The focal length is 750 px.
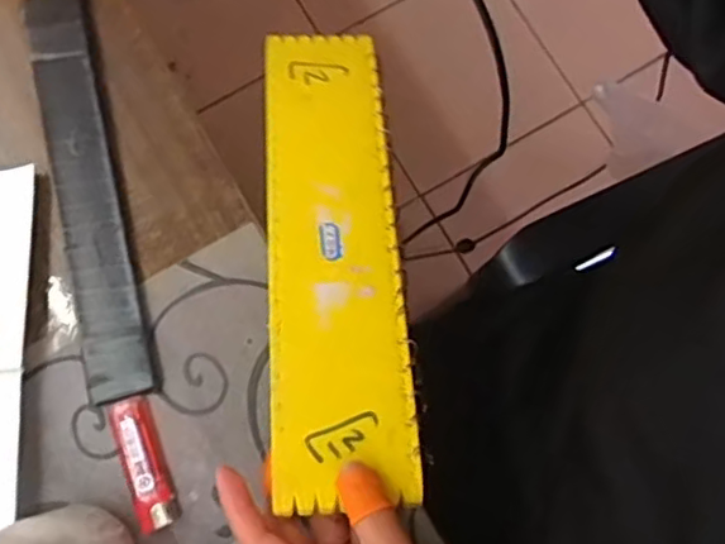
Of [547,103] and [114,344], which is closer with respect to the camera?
[114,344]

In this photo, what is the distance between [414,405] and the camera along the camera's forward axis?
426 millimetres

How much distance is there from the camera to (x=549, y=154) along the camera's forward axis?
1235 millimetres

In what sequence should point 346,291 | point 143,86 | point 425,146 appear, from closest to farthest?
1. point 346,291
2. point 143,86
3. point 425,146

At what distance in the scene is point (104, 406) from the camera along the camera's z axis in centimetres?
46.6

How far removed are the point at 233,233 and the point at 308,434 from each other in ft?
0.485

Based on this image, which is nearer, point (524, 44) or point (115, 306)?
point (115, 306)

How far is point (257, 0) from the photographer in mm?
1243

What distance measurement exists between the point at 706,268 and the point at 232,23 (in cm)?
111.6

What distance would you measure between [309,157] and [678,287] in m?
0.279

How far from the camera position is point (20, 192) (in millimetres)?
487

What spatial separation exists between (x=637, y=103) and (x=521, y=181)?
618 mm

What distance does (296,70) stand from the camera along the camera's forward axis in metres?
0.550

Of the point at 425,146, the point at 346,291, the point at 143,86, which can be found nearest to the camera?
the point at 346,291

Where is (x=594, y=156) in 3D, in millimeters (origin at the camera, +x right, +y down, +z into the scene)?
(377, -188, 1215)

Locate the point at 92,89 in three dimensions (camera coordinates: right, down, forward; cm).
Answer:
(-17.9, -12.1, 49.6)

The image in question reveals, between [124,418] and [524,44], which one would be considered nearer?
[124,418]

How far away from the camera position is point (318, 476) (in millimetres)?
404

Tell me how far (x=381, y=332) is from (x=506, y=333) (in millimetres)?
139

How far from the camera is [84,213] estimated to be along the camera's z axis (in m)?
0.480

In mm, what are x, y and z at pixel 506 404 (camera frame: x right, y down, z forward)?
(99, 91, 514)

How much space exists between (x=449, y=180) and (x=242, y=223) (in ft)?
2.380

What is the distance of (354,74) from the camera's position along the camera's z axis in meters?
0.554
